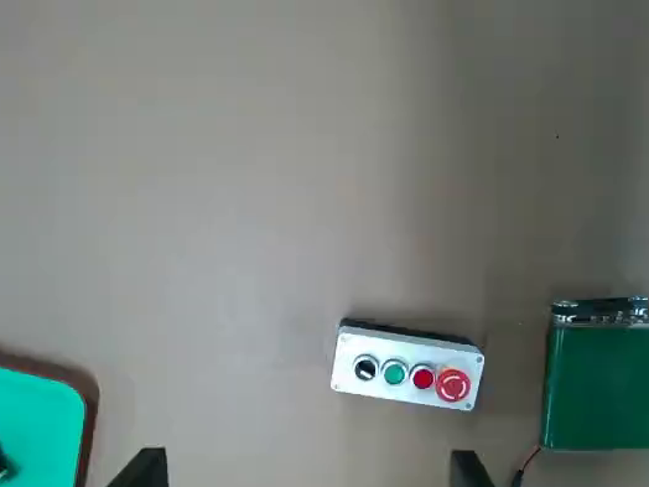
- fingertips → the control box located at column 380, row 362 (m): 0.400
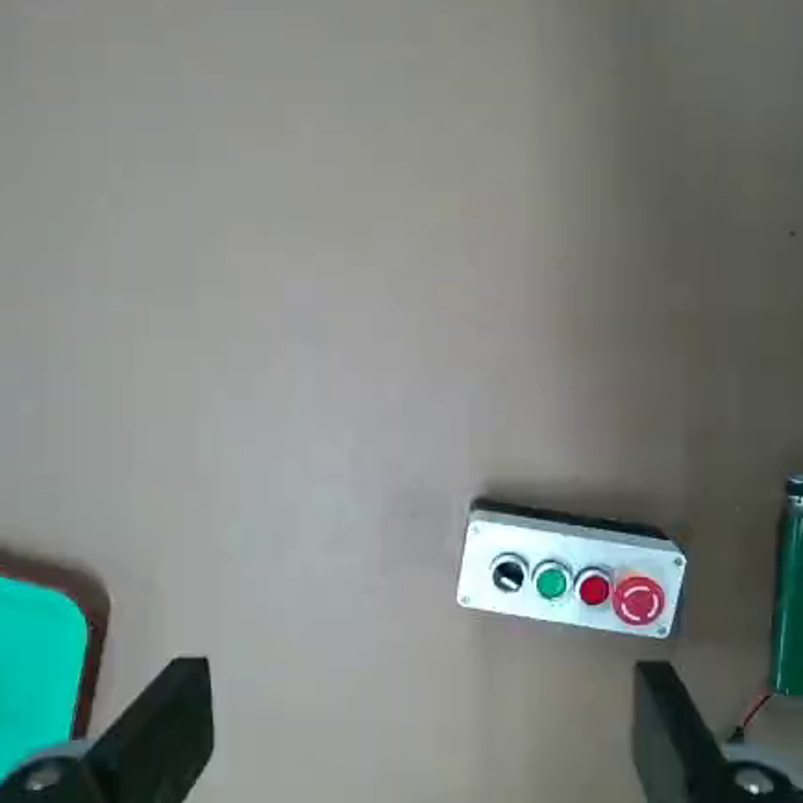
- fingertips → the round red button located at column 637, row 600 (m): 0.411
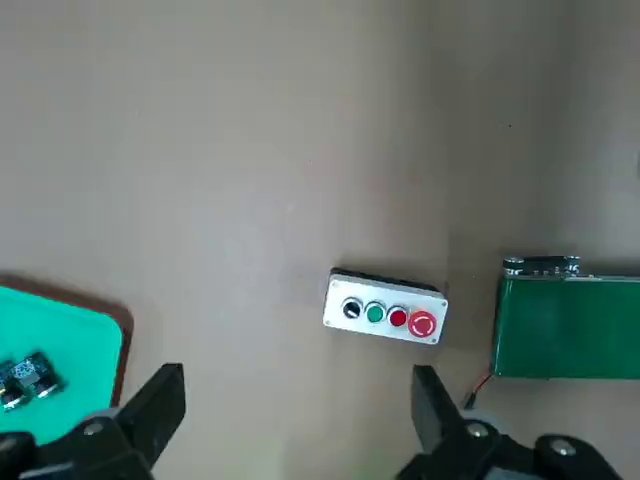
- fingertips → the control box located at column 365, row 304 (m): 0.402
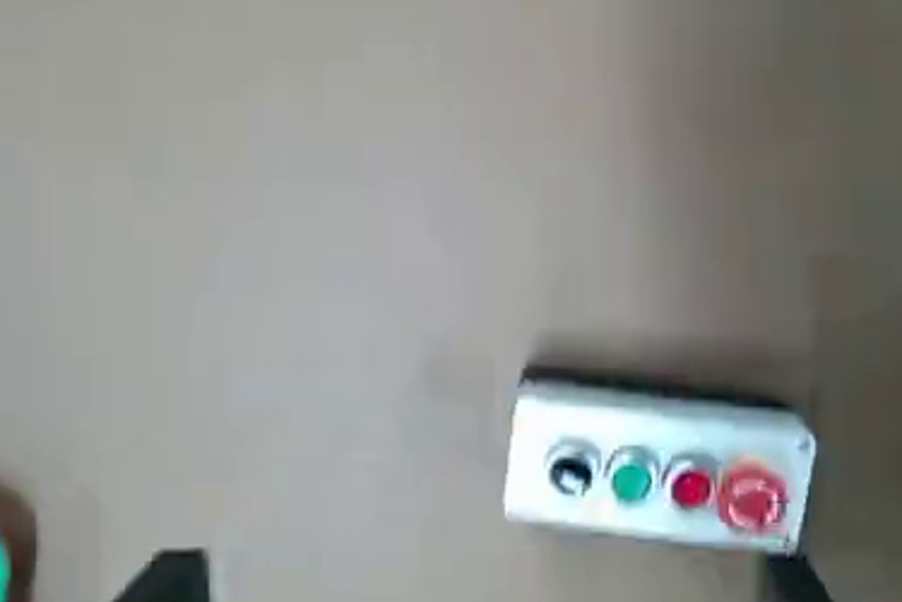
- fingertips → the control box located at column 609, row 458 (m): 0.375
